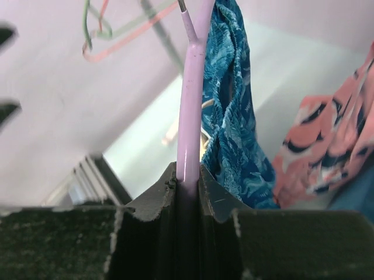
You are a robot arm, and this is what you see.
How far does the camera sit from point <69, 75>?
64.1 cm

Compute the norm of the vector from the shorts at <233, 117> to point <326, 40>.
61.1 cm

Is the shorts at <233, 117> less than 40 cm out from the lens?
yep

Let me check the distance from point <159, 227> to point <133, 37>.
74.0 cm

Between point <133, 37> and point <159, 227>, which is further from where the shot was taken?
point <133, 37>

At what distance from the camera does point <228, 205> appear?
7.9 cm

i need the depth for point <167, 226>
7.2 cm

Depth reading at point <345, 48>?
60.6 cm

